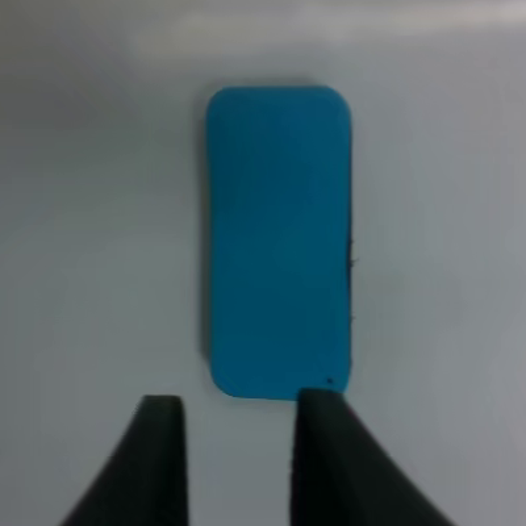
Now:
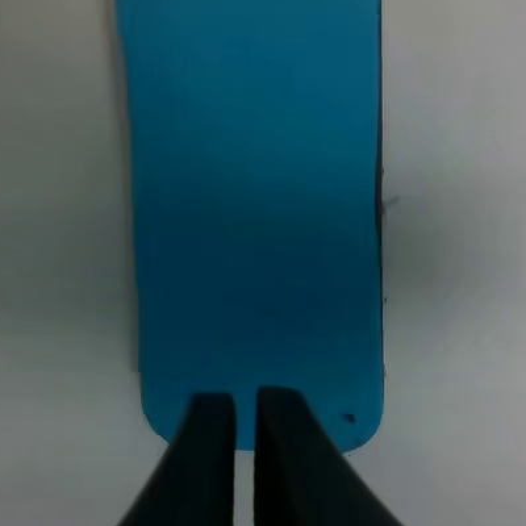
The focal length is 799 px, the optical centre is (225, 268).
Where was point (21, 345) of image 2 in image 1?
[132, 344]
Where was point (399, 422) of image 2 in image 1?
[351, 404]
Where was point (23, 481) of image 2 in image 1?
[123, 427]
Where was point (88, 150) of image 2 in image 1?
[184, 233]
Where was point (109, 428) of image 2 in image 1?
[180, 397]
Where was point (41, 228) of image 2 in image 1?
[151, 275]
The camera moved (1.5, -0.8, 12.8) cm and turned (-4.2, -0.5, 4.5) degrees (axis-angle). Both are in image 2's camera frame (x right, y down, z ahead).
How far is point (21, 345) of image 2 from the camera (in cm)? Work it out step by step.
In image 1: (132, 344)
Lens distortion: small
Without the rotation = (132, 344) rotated by (4.2, 0.5, -4.5) degrees = (143, 292)
Parallax in x = 143 - 21 = 122 px
Pixels from centre = 143 - 225 = -82 px
Depth = (focal length · move right - pixels from centre · move ahead) / parallax = (799 · 1.5 - (-82) · 12.8) / 122 = (1198.5 - (-1049.6)) / 122 = 2248.1 / 122 = 18.4 cm
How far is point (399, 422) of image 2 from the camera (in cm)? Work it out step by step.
In image 1: (351, 404)
Lens distortion: small
Without the rotation = (351, 404) rotated by (4.2, 0.5, -4.5) degrees = (365, 334)
Parallax in y = 334 - 422 = -88 px
Pixels from centre = 334 - 268 = 66 px
Depth = (focal length · move down - pixels from centre · move ahead) / parallax = (799 · (-0.8) - 66 · 12.8) / (-88) = (-639.2 - 844.8) / (-88) = -1484 / (-88) = 16.9 cm
